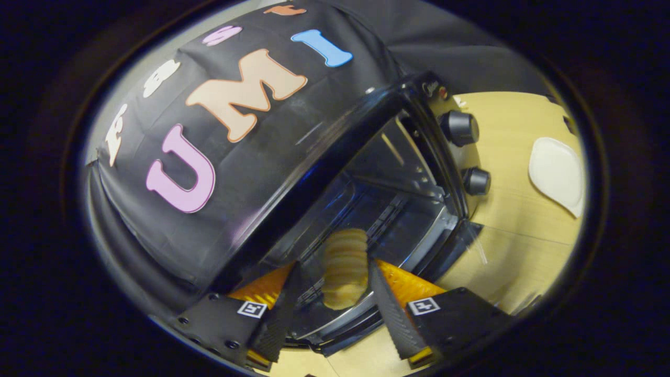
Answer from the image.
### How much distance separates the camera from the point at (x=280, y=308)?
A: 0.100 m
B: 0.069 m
B

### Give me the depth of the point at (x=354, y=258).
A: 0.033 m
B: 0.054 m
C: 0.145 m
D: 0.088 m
C

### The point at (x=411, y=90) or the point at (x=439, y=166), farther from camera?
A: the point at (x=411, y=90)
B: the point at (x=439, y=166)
B

